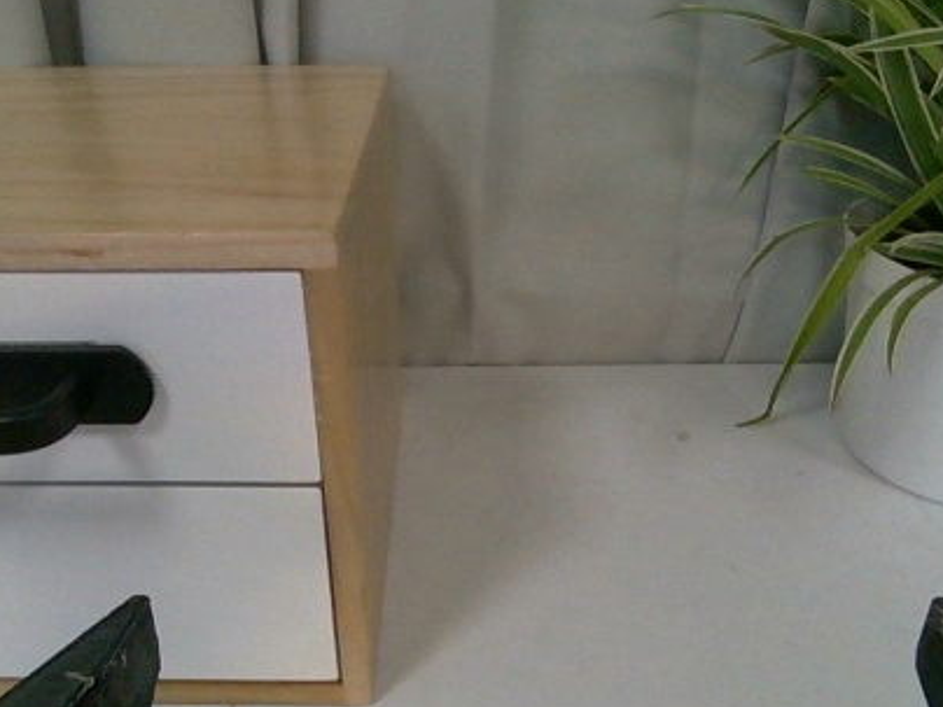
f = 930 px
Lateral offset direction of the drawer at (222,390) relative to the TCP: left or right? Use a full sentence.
To center on the drawer at (222,390), the arm must translate left.
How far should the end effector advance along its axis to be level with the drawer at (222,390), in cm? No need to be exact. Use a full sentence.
The along-axis distance from the fingertips to the drawer at (222,390) works out to 19 centimetres.
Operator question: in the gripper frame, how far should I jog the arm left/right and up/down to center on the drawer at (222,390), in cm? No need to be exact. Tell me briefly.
Move 8 centimetres left and 8 centimetres down.
